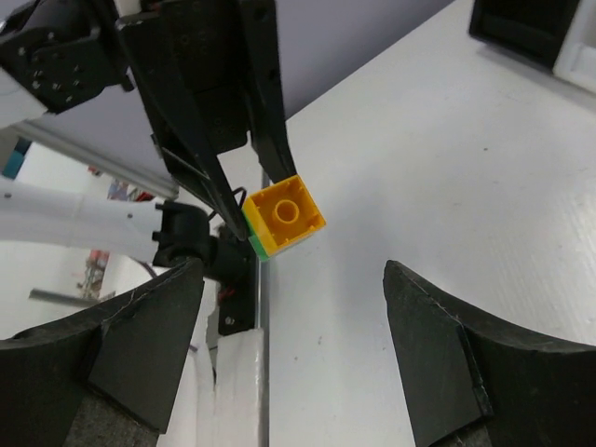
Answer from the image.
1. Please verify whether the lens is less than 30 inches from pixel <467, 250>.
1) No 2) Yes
2
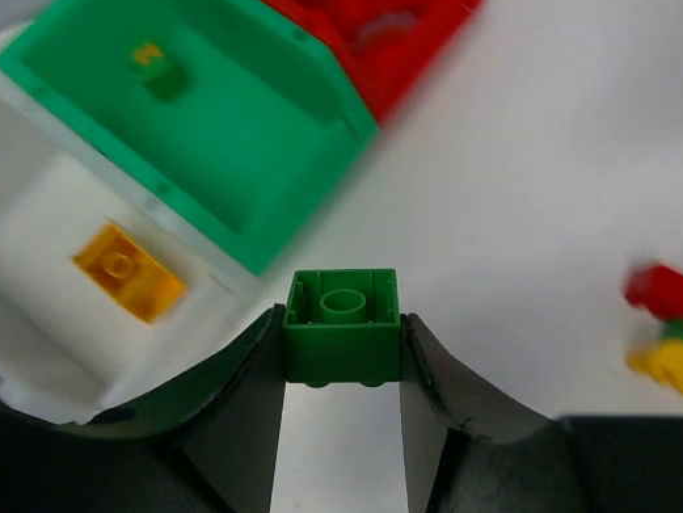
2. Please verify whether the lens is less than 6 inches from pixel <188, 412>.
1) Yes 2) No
1
